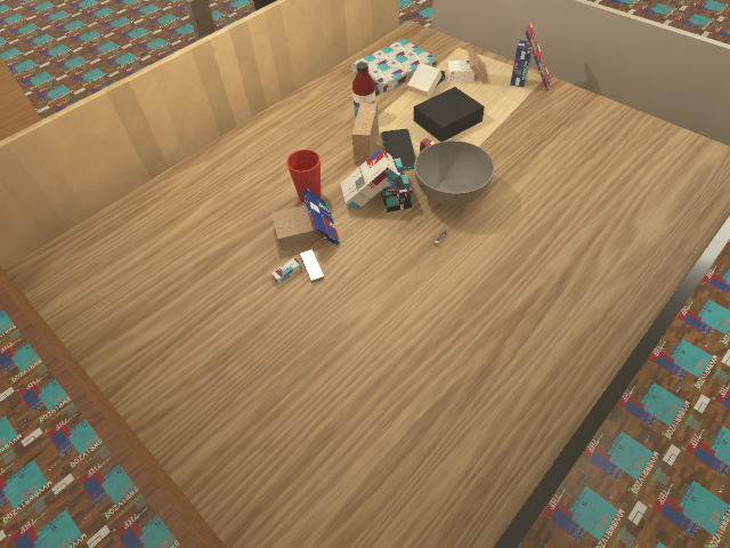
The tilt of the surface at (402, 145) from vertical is 90 deg.
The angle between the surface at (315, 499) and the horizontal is 0 deg.
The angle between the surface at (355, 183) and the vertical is 50 deg.
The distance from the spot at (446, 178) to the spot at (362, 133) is 24cm.
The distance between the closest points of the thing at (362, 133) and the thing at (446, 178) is 13cm.
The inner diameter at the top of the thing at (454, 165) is 18cm.
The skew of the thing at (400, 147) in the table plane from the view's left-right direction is 84 deg.
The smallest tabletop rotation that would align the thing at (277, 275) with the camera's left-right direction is 41 deg.
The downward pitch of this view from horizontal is 52 deg.
